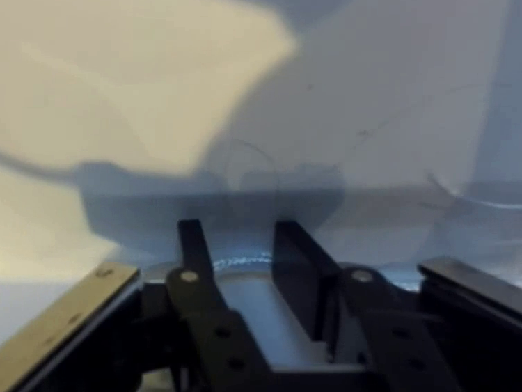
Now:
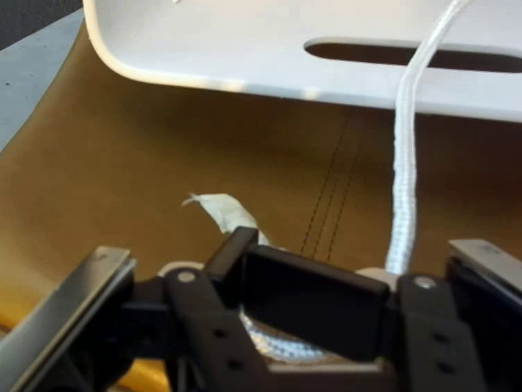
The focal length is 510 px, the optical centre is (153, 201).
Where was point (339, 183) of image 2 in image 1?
out of view
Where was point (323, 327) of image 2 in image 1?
moved
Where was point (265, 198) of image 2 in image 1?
out of view
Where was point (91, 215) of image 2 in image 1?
out of view
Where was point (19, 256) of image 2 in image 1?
out of view
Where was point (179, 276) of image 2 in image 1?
on the gripper
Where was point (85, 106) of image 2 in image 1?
out of view
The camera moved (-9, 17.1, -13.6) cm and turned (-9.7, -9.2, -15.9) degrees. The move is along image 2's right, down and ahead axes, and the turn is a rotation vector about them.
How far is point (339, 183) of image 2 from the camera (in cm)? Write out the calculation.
Same point in image 1: out of view, so can't triangulate
Depth by eye ≈ 26.8 cm
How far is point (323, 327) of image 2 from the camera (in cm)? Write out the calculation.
Same point in image 1: it moved, so can't triangulate
Depth by eye ≈ 13.7 cm
